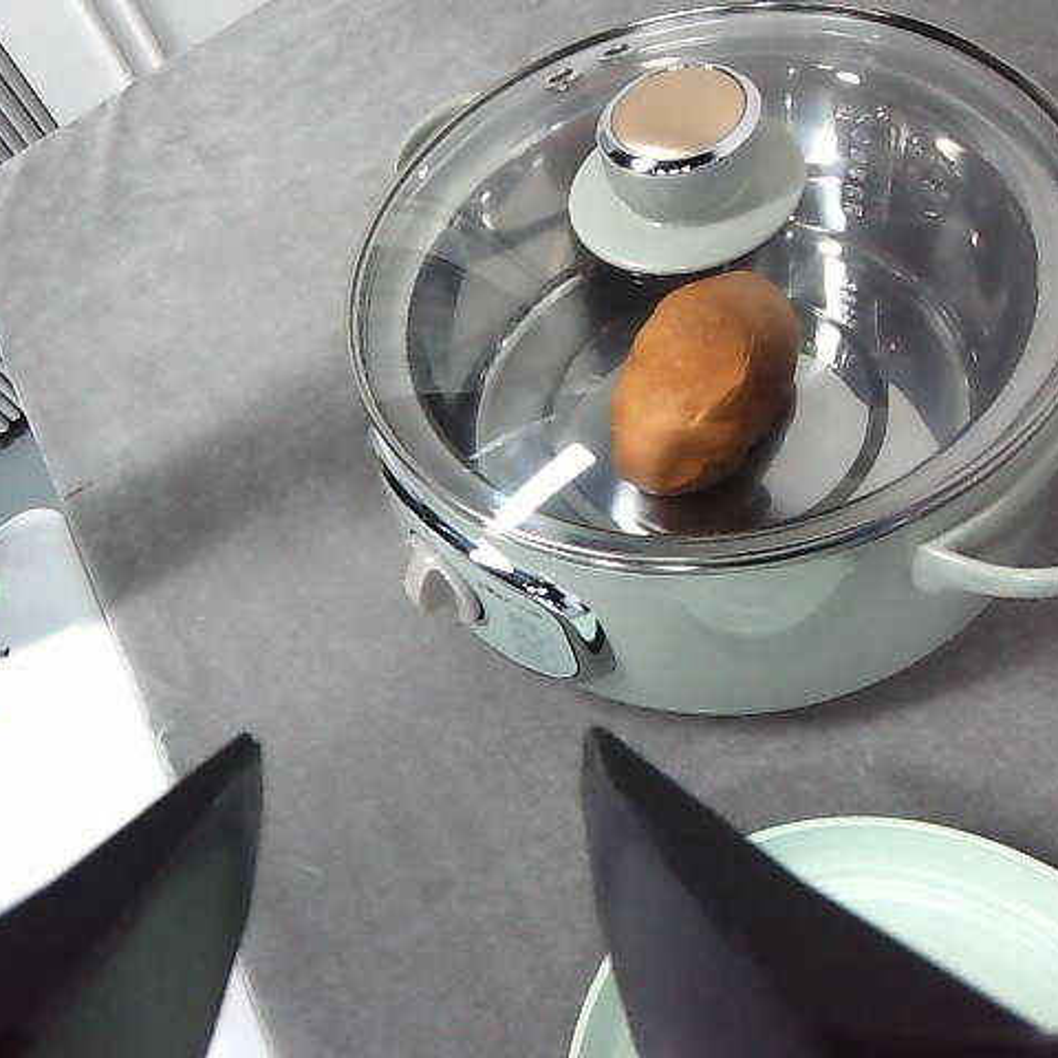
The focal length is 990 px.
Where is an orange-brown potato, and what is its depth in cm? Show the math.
Pixel: (704, 382)
Endpoints: (638, 487), (771, 281)
Span in the image = sqrt((771 - 638)**2 + (487 - 281)**2) = 245 px
True span ~ 9.0 cm
Distance from the camera = focal length * true span / span in the image = 990 * 9.0 / 245 = 36.4 cm
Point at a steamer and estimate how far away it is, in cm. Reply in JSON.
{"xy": [730, 596], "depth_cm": 29.1}
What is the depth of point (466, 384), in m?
0.423
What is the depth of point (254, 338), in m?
0.573
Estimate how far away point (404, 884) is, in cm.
39.5
